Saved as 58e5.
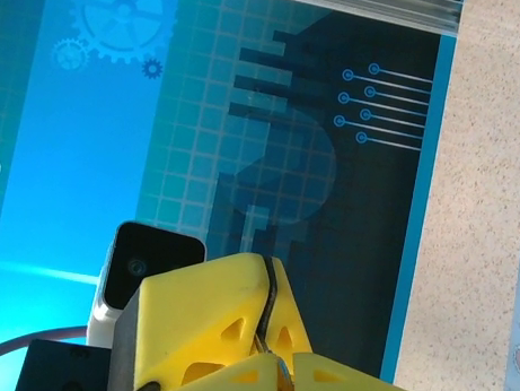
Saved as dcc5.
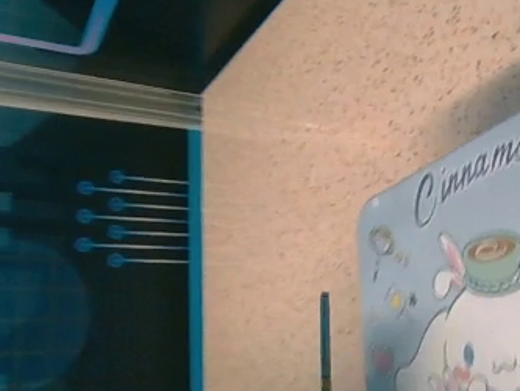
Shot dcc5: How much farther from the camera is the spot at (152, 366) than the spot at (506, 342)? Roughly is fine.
58 centimeters
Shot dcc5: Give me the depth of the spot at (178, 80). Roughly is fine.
82 centimeters
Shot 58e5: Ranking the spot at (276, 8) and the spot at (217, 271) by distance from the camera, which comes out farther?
The spot at (276, 8)
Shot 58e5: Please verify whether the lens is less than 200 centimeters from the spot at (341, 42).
Yes
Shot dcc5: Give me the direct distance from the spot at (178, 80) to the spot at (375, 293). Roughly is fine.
60 centimeters
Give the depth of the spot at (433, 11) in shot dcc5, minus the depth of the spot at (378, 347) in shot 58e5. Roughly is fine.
-29 centimeters
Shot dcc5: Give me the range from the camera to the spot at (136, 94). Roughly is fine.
83 centimeters
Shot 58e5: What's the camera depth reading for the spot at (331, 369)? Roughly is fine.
8 centimeters
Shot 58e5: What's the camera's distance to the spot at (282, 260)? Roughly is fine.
67 centimeters
